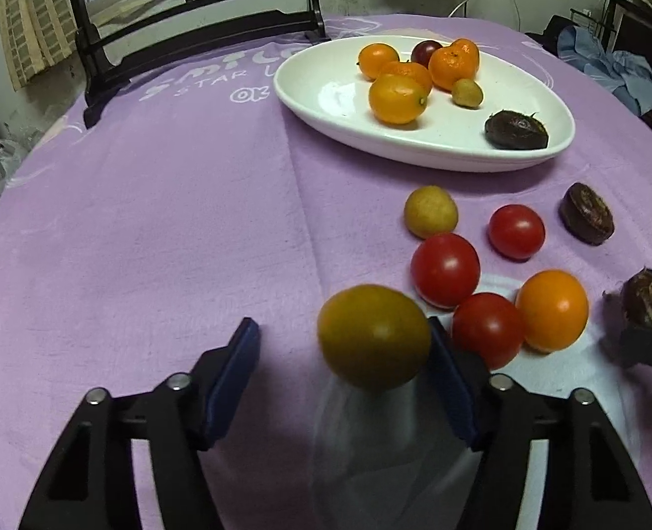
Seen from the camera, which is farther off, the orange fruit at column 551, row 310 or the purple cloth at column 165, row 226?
purple cloth
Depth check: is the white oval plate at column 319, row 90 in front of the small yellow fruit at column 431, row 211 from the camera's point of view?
No.
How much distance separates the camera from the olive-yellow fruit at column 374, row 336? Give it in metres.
0.091
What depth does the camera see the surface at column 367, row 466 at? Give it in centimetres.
9.3
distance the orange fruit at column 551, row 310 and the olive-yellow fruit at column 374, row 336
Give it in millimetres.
70
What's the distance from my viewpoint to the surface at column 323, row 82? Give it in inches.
9.6
